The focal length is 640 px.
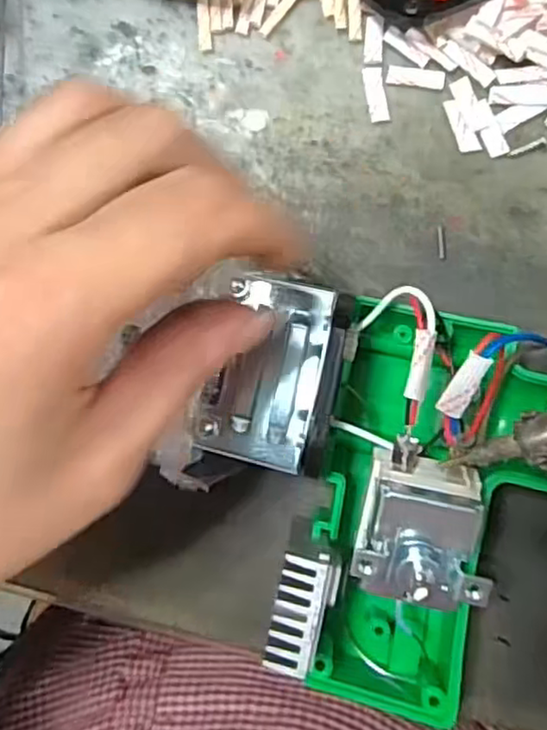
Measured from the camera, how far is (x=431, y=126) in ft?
0.77

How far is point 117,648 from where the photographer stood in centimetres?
37.3

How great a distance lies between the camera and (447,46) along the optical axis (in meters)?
0.23

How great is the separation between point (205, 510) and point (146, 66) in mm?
168

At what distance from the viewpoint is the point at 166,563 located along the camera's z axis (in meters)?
0.24

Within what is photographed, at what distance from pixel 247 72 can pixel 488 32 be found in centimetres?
8.8

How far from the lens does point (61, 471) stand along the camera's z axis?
0.13 metres

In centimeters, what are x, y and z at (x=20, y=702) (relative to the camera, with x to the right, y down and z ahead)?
(-13.9, 18.0, 37.1)

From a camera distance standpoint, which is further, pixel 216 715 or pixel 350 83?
pixel 216 715

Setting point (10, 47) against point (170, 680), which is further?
point (170, 680)

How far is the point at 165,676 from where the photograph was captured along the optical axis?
13.88 inches

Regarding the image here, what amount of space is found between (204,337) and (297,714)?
246 millimetres

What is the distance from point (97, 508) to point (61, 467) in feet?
0.06

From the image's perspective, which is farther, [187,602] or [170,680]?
[170,680]

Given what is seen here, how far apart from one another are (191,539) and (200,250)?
141 millimetres

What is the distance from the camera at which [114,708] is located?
34.8 cm

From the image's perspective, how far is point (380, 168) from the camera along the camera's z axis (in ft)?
0.77

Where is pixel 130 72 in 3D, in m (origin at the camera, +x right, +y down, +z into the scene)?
(-0.056, -0.115, 0.234)

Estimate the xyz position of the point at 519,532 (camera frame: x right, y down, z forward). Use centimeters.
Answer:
(8.1, 5.3, 23.5)

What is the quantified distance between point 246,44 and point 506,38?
9.4 centimetres

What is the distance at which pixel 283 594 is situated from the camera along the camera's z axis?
188 mm
